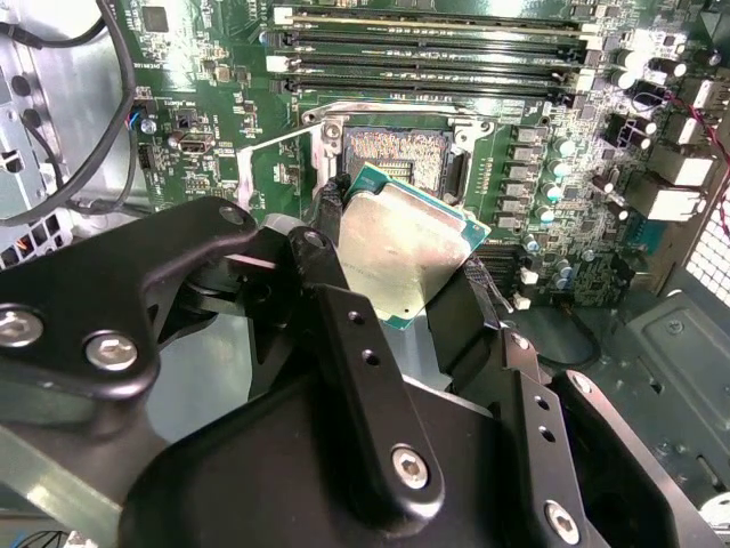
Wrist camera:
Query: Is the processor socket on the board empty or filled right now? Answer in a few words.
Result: It's empty
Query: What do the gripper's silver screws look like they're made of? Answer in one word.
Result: Metal
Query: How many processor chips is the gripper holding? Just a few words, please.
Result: Just one
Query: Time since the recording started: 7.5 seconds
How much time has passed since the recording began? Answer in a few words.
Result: 7.5 seconds
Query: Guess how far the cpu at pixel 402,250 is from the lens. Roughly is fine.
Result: approx. 14 cm
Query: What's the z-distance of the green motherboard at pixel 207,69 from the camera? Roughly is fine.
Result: approx. 23 cm
